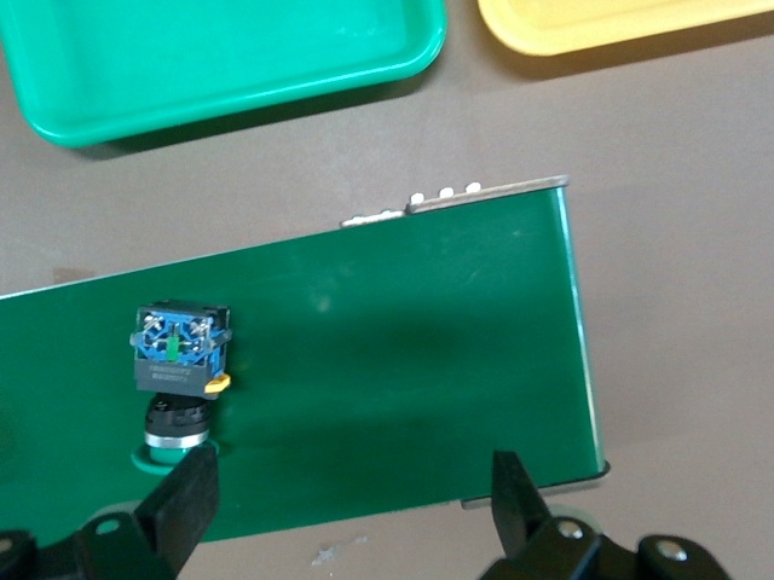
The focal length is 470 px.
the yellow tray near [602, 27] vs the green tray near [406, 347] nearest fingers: The green tray.
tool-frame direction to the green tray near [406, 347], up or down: Up.
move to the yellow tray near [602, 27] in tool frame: 12.9 cm to the right, 19.4 cm up, 11.3 cm forward.
